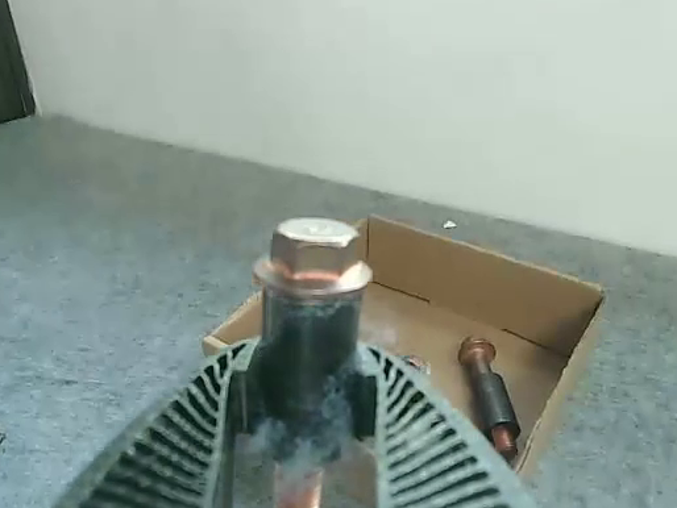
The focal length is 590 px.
Operator: Nearer to camera: the surface at (519, 53), or the bolt @ (315, 255)?
Robot: the bolt @ (315, 255)
Operator: what is distance of the surface at (260, 425) to the camera
Robot: about 4.5 inches
Operator: Relative to the camera, is the sleeve @ (303, 338) nearer than the surface at (357, 57)?
Robot: yes
Operator: farther from camera: the surface at (177, 506) than the surface at (214, 299)?
Robot: no
